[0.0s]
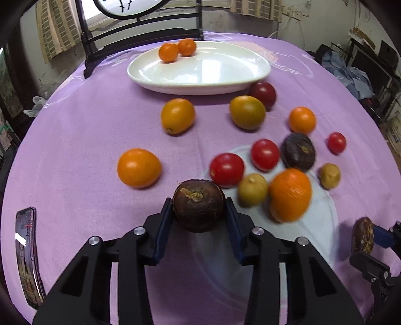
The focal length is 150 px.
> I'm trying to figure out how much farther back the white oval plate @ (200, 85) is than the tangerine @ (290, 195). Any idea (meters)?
0.066 metres
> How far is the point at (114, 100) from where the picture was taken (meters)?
0.210 metres
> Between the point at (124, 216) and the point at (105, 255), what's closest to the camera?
the point at (105, 255)
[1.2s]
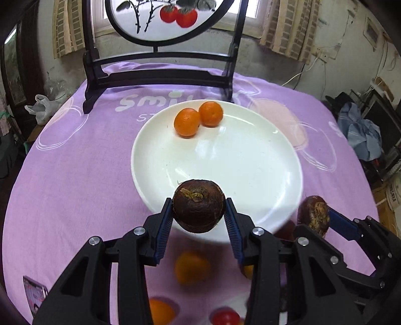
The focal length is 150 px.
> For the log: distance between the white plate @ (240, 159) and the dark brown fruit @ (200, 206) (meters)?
0.154 metres
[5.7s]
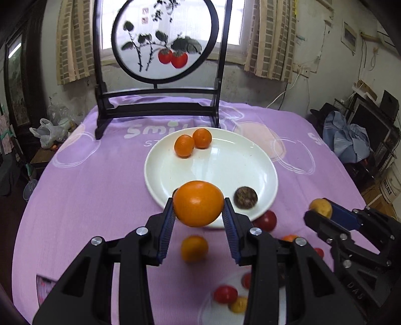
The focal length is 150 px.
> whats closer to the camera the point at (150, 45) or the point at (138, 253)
the point at (138, 253)
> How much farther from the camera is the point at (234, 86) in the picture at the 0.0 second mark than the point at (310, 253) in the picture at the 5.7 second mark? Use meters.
0.116 metres
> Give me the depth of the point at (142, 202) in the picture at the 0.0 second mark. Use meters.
0.127 metres
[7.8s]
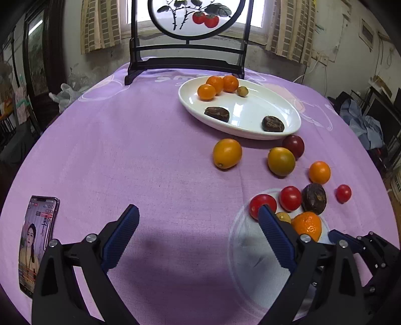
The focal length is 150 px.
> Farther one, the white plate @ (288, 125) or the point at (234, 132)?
the white plate @ (288, 125)
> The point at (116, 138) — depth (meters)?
0.218 metres
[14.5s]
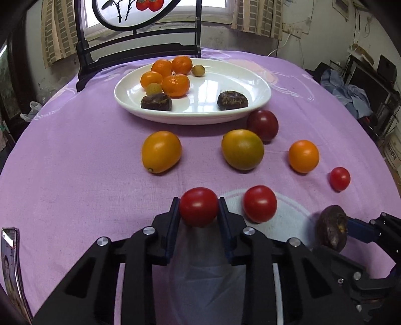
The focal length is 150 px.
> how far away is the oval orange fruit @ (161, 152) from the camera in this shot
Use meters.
0.128 metres
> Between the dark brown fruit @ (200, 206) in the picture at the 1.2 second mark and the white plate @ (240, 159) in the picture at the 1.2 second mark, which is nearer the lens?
the dark brown fruit
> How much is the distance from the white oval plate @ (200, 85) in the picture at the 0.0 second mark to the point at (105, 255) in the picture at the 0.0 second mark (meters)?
0.178 metres
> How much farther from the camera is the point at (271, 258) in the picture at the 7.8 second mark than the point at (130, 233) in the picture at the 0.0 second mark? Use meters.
0.050 metres
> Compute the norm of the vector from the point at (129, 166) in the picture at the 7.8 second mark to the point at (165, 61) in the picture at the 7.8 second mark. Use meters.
0.392 metres
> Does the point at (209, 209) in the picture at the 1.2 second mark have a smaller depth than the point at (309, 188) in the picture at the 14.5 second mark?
yes
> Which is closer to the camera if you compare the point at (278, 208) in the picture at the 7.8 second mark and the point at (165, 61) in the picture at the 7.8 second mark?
the point at (278, 208) in the picture at the 7.8 second mark
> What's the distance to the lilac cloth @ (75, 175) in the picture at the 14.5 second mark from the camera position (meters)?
0.136 metres
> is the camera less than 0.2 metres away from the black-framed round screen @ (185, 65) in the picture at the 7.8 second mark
no
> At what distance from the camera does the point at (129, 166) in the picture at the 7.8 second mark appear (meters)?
0.187 metres
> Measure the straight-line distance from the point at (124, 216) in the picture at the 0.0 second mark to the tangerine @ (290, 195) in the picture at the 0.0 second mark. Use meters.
0.135 metres
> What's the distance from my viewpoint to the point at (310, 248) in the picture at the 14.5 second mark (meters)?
0.098 metres
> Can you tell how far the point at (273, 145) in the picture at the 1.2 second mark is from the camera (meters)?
0.255 metres
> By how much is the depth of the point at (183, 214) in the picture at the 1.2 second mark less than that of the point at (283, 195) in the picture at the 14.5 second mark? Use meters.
0.027 metres
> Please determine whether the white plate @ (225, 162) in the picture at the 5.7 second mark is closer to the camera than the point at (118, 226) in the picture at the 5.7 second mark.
no
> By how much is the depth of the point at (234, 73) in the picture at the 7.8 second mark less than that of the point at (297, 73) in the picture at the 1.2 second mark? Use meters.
0.358 metres
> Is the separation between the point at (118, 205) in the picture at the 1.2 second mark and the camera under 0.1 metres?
no
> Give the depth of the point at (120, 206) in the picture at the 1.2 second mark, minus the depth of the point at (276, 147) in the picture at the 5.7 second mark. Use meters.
-0.200 metres
